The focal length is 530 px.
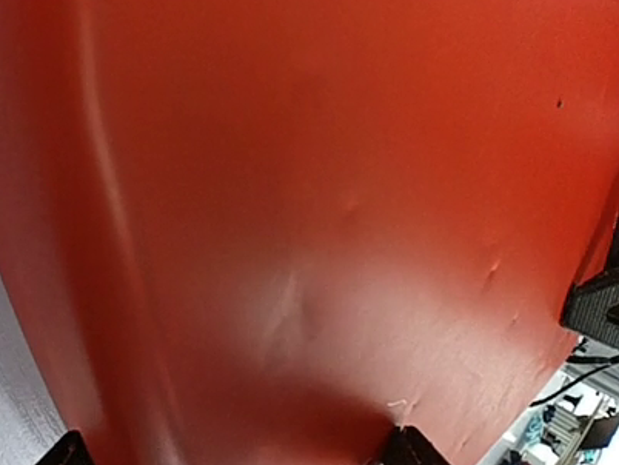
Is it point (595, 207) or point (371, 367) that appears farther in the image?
point (595, 207)

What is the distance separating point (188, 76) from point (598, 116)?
0.12m

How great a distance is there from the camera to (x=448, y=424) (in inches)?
5.24

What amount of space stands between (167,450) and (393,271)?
0.147ft

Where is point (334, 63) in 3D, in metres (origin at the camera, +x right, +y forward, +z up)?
(0.003, 0.062, 0.020)

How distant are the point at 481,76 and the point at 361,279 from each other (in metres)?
0.04

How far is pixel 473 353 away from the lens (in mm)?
123

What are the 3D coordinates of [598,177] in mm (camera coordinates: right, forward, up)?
(89, 144, 15)

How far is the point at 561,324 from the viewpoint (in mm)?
169

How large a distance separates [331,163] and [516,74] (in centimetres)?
4.9

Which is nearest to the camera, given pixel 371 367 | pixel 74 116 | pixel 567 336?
pixel 74 116

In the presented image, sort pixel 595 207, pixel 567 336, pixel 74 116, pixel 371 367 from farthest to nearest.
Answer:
1. pixel 567 336
2. pixel 595 207
3. pixel 371 367
4. pixel 74 116

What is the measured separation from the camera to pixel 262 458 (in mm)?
83

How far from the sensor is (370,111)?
0.07 m

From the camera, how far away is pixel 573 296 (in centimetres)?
16.4

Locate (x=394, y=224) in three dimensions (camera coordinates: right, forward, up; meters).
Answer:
(0.013, 0.081, 0.001)

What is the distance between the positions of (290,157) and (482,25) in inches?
1.73

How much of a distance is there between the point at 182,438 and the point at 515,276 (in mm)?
88

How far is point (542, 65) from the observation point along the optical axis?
98mm

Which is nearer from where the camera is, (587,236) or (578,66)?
(578,66)

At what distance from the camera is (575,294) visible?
164 mm

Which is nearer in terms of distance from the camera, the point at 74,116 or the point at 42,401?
the point at 74,116

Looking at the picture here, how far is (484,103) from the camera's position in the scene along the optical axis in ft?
0.28
